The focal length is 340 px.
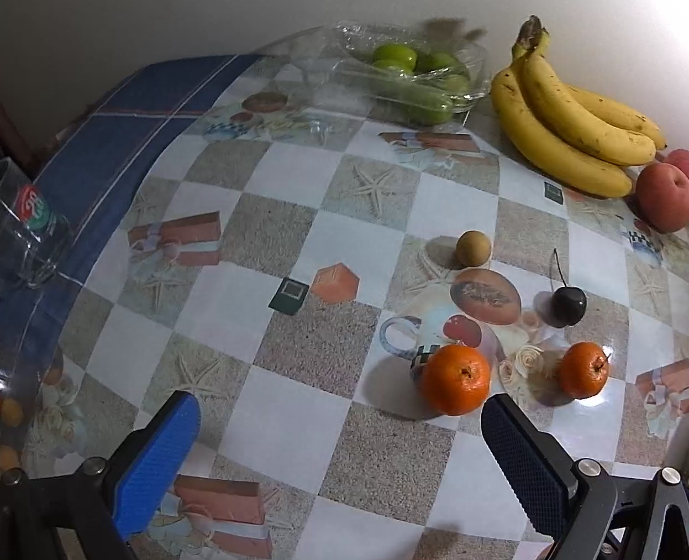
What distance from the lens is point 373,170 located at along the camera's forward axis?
269mm

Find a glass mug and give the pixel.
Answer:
[11, 231]

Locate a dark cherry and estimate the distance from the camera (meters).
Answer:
[568, 304], 0.197 meters

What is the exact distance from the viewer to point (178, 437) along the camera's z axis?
8.8cm

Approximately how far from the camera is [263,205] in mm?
259

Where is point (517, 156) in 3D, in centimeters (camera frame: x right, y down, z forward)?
(16.9, -12.2, 28.5)

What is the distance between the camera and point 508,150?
28.8 centimetres

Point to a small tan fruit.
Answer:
(473,247)

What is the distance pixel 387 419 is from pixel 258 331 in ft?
0.327

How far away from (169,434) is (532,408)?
0.205 meters

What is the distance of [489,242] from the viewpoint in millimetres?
218

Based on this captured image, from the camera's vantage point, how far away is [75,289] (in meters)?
0.237

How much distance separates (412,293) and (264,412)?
0.402 feet

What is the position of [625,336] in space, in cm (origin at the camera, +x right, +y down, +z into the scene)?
(22.3, 4.2, 19.7)

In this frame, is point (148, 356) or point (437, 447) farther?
point (148, 356)

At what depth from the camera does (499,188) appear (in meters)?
0.260

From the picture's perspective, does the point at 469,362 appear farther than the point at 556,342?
No

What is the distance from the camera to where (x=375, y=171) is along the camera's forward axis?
26.9 cm

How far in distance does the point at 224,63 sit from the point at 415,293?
42.8 centimetres

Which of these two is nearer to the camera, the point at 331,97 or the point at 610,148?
the point at 610,148
